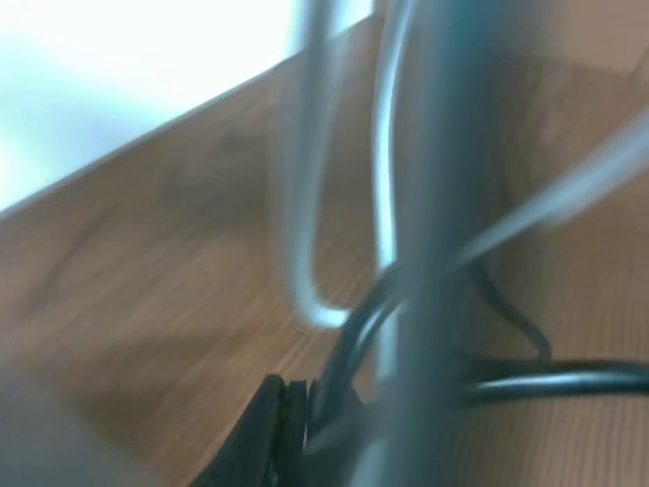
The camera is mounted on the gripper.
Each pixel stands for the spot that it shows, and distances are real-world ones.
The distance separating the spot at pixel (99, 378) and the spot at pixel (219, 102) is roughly 35.6 cm.
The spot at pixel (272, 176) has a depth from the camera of 40.4 cm.
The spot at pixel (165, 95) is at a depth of 43.7 cm.
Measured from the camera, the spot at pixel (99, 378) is 24.6 cm away.
